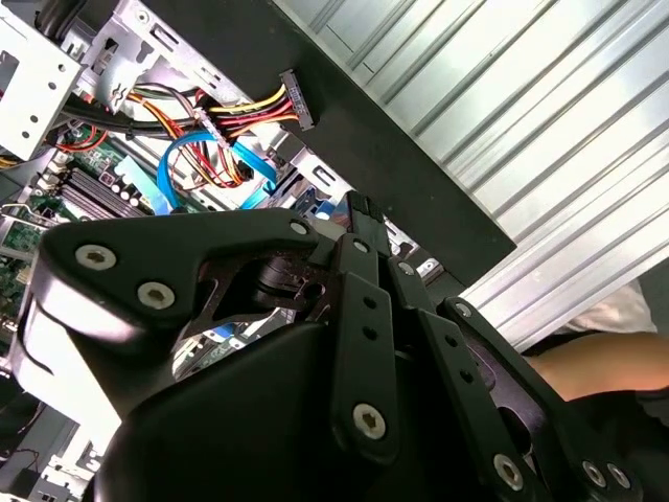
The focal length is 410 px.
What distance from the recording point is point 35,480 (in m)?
0.364

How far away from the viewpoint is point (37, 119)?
0.195 metres

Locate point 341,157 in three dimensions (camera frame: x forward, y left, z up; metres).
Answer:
(0.197, -0.004, 0.044)

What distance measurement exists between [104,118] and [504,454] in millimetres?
314

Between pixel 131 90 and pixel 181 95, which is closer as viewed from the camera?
pixel 131 90

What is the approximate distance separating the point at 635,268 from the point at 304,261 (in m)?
0.463

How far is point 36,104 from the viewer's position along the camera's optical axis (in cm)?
19.1

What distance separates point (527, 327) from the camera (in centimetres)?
47.8

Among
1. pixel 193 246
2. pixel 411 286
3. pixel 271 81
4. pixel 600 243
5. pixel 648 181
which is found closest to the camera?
pixel 193 246

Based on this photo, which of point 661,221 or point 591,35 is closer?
point 591,35

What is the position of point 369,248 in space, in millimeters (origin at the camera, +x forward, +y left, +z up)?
(128, -11, 0)

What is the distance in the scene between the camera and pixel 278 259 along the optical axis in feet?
0.361

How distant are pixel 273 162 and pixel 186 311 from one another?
0.215m

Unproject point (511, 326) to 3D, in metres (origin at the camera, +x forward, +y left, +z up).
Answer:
(0.478, -0.207, -0.090)

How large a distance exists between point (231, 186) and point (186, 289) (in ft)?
0.860

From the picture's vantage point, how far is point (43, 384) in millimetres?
78

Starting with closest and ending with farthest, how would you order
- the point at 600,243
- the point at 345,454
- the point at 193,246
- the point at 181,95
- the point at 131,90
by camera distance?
the point at 345,454
the point at 193,246
the point at 131,90
the point at 181,95
the point at 600,243

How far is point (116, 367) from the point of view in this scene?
7.0 cm

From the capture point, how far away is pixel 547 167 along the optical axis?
1.263ft

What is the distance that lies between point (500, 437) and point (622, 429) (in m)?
0.637

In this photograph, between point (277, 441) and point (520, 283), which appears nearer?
point (277, 441)

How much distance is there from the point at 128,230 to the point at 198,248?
0.046ft

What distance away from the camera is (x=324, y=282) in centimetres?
11.7
